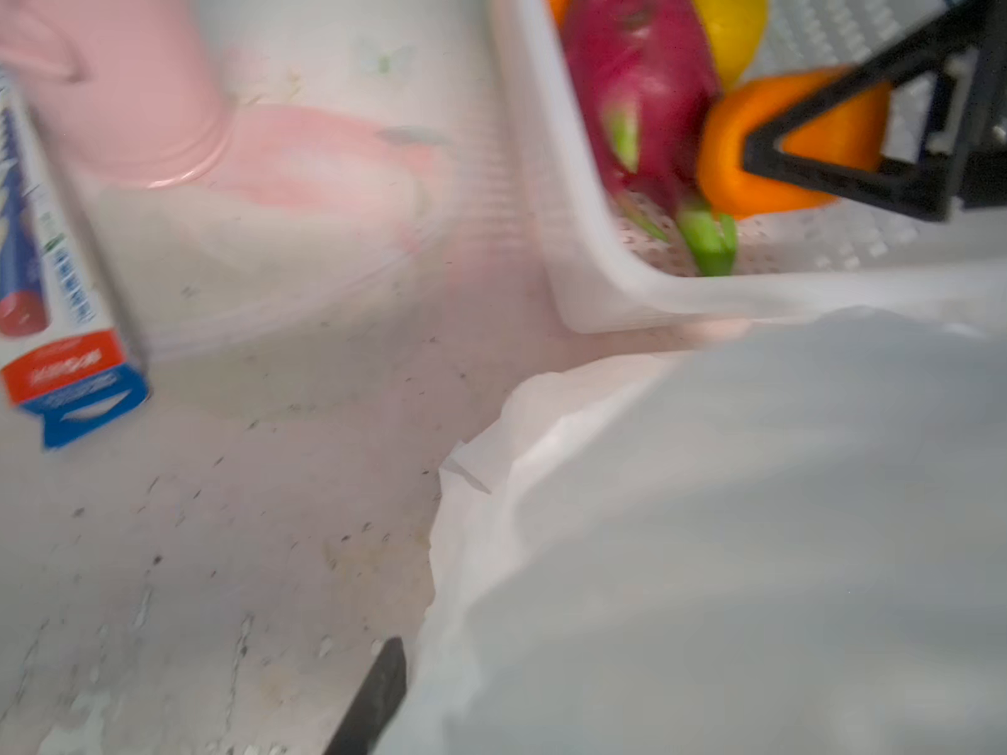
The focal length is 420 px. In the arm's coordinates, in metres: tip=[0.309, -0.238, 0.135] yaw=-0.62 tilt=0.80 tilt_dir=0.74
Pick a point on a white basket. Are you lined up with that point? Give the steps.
White basket: at (891, 245)
Spot straight below the gripper: (407, 603)
Gap right in the image: about 0.280 m
Gap up in the image: about 0.189 m
Image right, in the arm's axes = (cos(yaw), sin(yaw)) = (cos(-0.62), sin(-0.62)) = (0.814, -0.581)
Image up, in the arm's axes = (-sin(yaw), cos(yaw)) = (0.581, 0.814)
Move = gap right * image right + gap up * image up = 0.280 * (0.814, -0.581) + 0.189 * (0.581, 0.814) = (0.338, -0.009) m
Target = tip + move = (0.309, -0.238) + (0.338, -0.009) = (0.647, -0.247) m
Length of the move = sqrt(0.338^2 + (-0.009)^2) = 0.338 m
Lined up (within 0.02 m)? 0.338 >= 0.02, so no
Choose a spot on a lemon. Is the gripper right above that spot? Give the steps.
Lemon: at (731, 48)
Spot straight below the gripper: (407, 603)
Gap right in the image: about 0.185 m
Gap up in the image: about 0.308 m
Image right, in the arm's axes = (cos(yaw), sin(yaw)) = (cos(-0.62), sin(-0.62)) = (0.814, -0.581)
Image up, in the arm's axes = (-sin(yaw), cos(yaw)) = (0.581, 0.814)
Move = gap right * image right + gap up * image up = 0.185 * (0.814, -0.581) + 0.308 * (0.581, 0.814) = (0.330, 0.143) m
Target = tip + move = (0.309, -0.238) + (0.330, 0.143) = (0.639, -0.095) m
Length of the move = sqrt(0.330^2 + 0.143^2) = 0.360 m
Lined up (within 0.02 m)? 0.360 >= 0.02, so no
